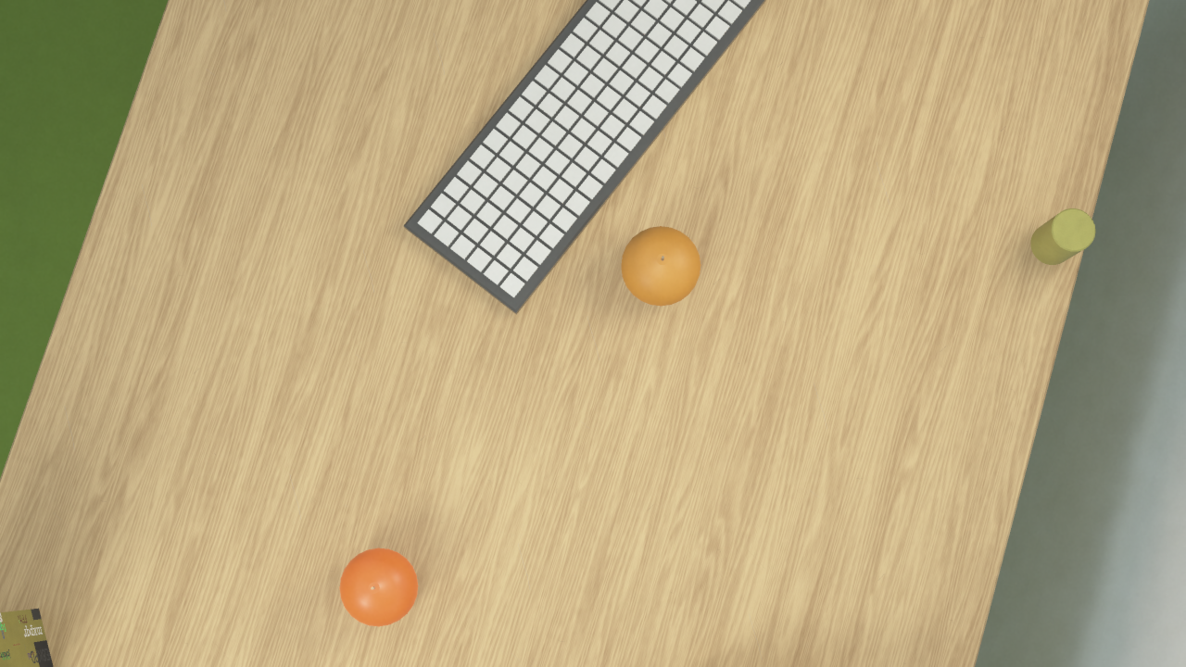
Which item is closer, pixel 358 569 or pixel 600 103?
pixel 358 569

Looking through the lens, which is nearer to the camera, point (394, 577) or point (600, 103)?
point (394, 577)

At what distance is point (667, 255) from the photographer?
1.352 m

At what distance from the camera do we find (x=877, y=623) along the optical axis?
1373 mm

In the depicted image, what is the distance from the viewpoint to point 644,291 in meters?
1.362

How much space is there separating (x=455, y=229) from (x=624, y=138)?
175 millimetres

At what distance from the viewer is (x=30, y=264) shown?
206.1 centimetres

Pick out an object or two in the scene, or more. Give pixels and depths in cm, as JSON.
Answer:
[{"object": "cylinder", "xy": [1063, 236], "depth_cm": 135.2}]

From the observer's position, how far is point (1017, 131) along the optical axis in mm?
1434

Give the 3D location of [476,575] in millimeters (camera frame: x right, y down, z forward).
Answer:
(-103, 215, 1379)

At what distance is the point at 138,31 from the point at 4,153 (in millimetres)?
242

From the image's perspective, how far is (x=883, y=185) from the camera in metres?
1.427

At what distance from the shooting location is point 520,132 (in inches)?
55.76

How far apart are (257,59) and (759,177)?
477 mm

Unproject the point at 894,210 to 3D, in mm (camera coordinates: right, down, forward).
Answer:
(276, -112, 1424)

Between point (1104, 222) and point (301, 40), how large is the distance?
965 mm

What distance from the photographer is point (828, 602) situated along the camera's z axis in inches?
54.16

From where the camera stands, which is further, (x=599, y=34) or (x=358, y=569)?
(x=599, y=34)
